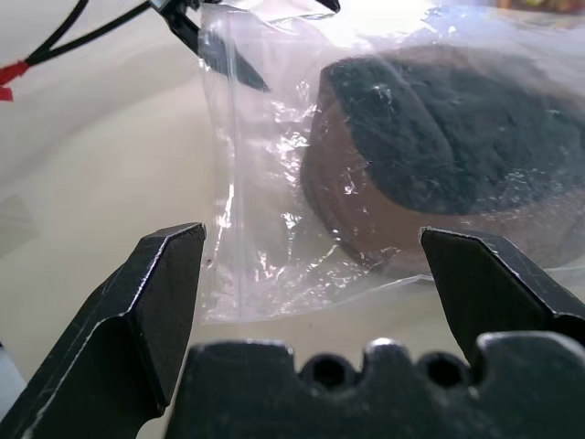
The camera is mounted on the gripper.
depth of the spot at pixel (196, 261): 9.4 centimeters
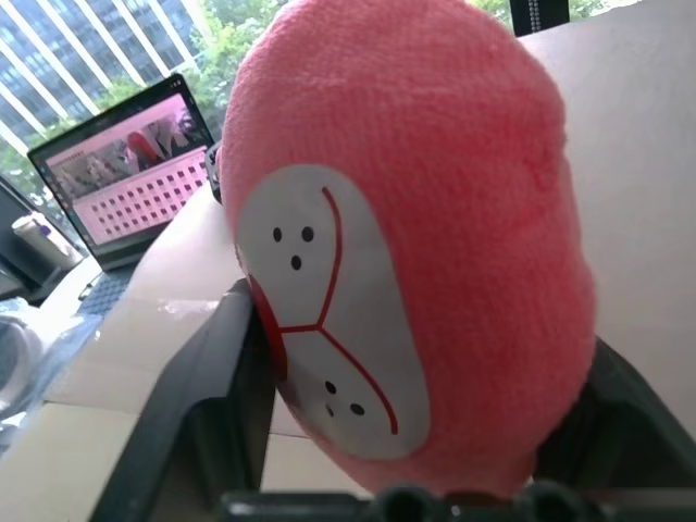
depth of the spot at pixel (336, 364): 6.9 centimeters
